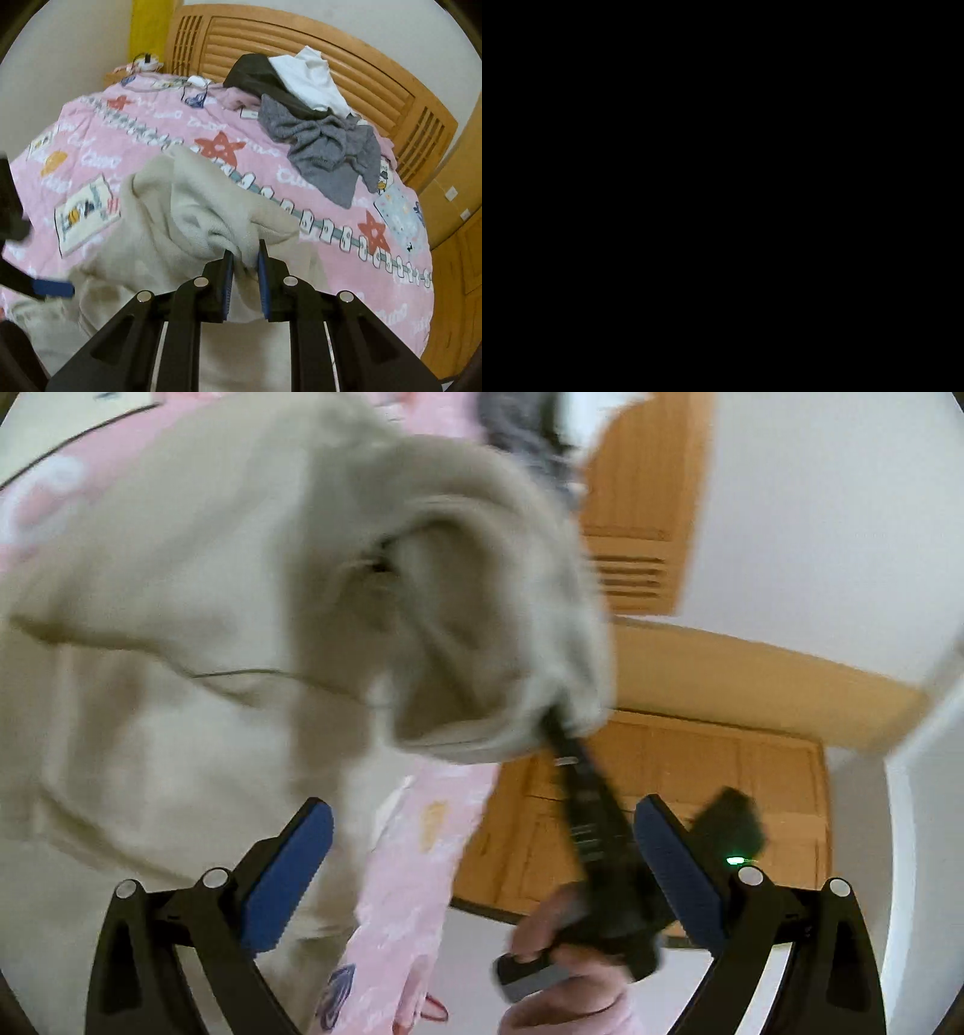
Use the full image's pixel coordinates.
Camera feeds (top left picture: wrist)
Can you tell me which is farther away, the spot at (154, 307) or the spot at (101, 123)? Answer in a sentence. Of the spot at (154, 307) and the spot at (101, 123), the one farther from the camera is the spot at (101, 123).
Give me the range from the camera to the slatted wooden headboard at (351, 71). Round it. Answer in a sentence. The z-distance from the camera to the slatted wooden headboard at (351, 71) is 0.57 m.
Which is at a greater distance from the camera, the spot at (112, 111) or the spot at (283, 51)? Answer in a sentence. Ranking the spot at (112, 111) and the spot at (283, 51) by depth, the farther comes out as the spot at (283, 51).
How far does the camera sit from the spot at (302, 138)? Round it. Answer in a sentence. Along the camera's viewing axis, the spot at (302, 138) is 0.51 m out.
